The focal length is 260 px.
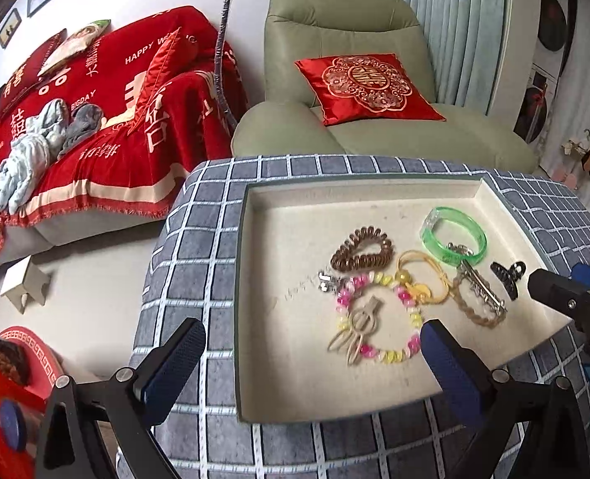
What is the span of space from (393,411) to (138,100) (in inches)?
41.51

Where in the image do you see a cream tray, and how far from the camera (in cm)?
[291,228], 24.8 cm

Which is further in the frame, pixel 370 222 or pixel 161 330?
pixel 370 222

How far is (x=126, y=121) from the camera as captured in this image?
34.27 inches

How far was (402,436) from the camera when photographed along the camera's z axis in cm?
11.9

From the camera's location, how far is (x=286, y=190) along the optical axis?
0.26 m

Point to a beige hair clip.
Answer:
[359, 328]

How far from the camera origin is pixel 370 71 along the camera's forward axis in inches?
28.31

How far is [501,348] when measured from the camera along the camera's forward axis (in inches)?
5.74

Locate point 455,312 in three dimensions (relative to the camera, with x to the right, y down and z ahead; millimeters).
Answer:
(131, 59, 174)

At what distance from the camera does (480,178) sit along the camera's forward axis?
256 mm

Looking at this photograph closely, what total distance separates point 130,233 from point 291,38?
1117mm

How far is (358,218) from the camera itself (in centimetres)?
25.5

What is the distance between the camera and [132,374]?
0.211ft

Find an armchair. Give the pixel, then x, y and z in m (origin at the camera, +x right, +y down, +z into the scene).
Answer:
(350, 38), at (0.216, -0.850, 0.820)

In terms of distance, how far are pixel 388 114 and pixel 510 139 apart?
451 mm

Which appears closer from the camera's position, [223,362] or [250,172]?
[223,362]

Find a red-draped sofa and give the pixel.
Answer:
[115, 87]

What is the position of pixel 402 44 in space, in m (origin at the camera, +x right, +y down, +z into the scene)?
(0.460, -0.887, 0.831)

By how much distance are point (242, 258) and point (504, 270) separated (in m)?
0.24

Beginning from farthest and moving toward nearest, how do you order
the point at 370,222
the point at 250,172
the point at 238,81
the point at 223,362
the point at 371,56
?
1. the point at 238,81
2. the point at 371,56
3. the point at 250,172
4. the point at 370,222
5. the point at 223,362
